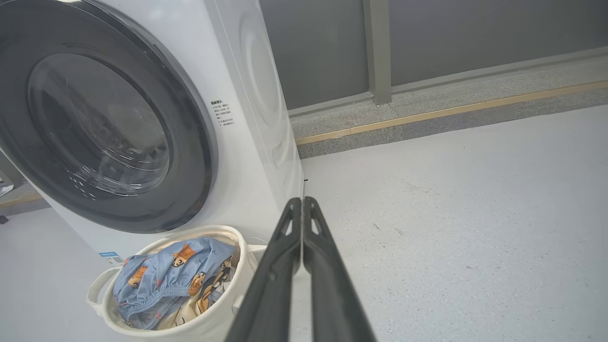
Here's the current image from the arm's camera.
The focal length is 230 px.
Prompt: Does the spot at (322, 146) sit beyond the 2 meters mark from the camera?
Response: no

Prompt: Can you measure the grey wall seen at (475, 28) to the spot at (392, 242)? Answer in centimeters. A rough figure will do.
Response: 130 centimeters

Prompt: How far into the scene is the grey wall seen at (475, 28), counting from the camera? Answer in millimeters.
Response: 1205 millimeters

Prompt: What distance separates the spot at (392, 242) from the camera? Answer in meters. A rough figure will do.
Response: 0.66 meters

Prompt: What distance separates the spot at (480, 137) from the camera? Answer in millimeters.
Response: 1002 millimeters

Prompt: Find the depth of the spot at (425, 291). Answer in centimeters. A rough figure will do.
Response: 53 centimeters

